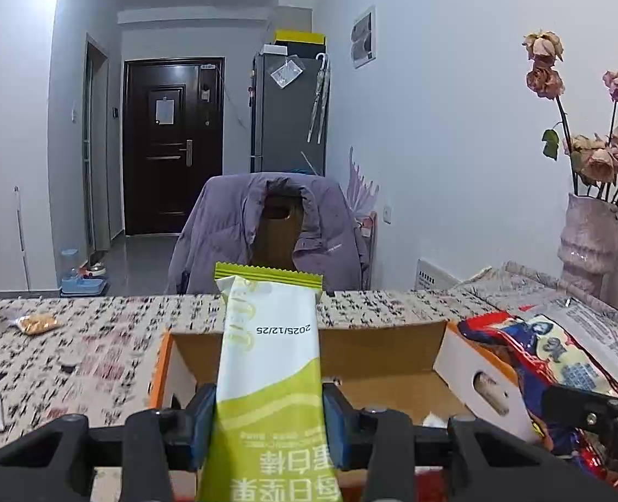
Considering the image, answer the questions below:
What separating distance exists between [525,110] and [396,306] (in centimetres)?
80.6

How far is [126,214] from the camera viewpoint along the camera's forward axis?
4471mm

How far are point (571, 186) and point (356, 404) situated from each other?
879 millimetres

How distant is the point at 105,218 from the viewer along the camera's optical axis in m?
3.810

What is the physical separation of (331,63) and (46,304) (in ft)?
9.278

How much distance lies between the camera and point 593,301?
669 mm

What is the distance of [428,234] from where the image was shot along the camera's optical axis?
168.5cm

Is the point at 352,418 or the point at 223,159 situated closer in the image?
the point at 352,418

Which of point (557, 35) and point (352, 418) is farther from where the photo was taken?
point (557, 35)

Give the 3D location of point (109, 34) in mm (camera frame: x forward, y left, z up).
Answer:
(3473, 1992, 2337)

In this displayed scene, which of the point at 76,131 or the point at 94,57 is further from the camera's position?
the point at 94,57

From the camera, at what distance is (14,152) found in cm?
215.5

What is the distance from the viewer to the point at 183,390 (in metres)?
0.362

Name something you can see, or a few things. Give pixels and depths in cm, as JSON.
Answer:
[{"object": "open orange cardboard box", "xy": [382, 360], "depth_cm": 46.3}, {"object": "patterned tablecloth", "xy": [82, 366], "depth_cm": 43.5}, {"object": "purple jacket", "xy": [222, 224], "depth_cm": 122.9}, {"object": "bag", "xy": [568, 360], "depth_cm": 18.0}]

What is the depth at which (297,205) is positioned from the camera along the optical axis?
4.284ft

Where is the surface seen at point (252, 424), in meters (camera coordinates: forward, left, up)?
(0.130, 0.019, -0.059)

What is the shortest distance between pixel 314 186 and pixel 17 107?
2.225 m

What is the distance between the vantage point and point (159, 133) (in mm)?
4401
